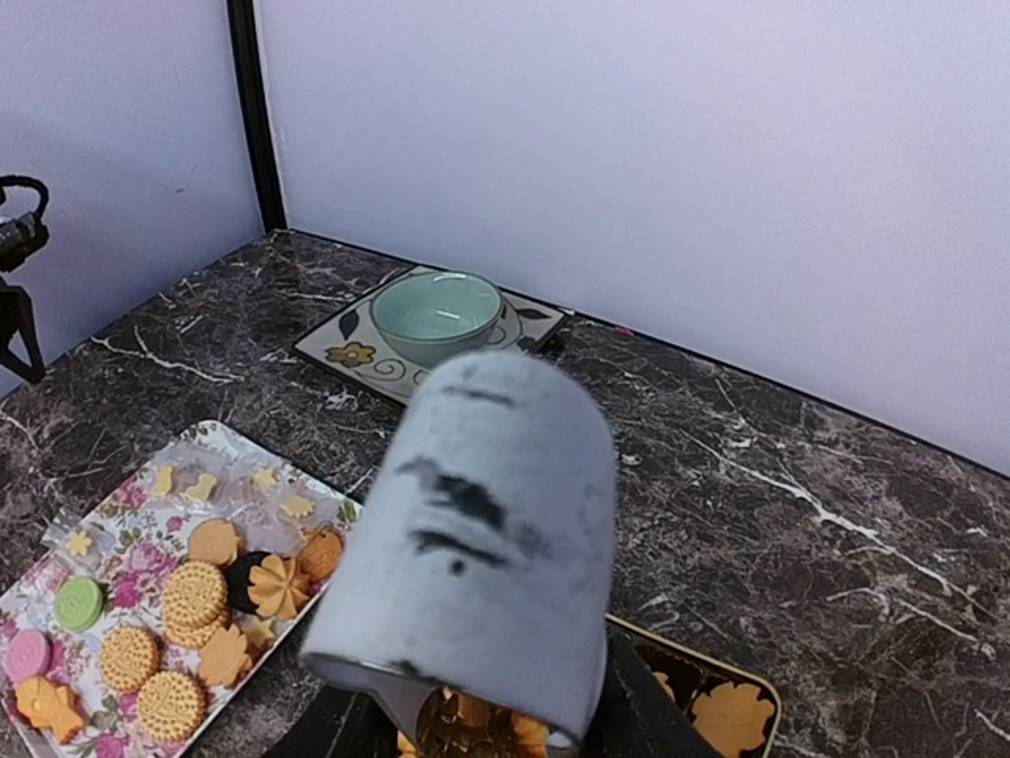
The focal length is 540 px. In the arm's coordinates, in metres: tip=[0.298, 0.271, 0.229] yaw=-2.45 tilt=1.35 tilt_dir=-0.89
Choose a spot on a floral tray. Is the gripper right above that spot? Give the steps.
Floral tray: pixel (138, 529)
Where the gripper would land: (492, 655)
Gap right in the picture ≈ -0.278 m
Gap up in the picture ≈ 0.167 m
Picture right, in the arm's axes = (cos(yaw), sin(yaw)) = (cos(-2.45), sin(-2.45)) = (-0.770, -0.638)
Picture up, in the arm's axes = (-sin(yaw), cos(yaw)) = (0.638, -0.770)
Move = gap right × picture right + gap up × picture up = -0.278 × (-0.770, -0.638) + 0.167 × (0.638, -0.770) = (0.321, 0.049) m
Target = tip + move = (0.298, 0.271) + (0.321, 0.049) = (0.619, 0.320) m
Distance to move = √(0.321² + 0.049²) = 0.325 m
Lined up (within 0.02 m)? 0.325 ≥ 0.02, so no
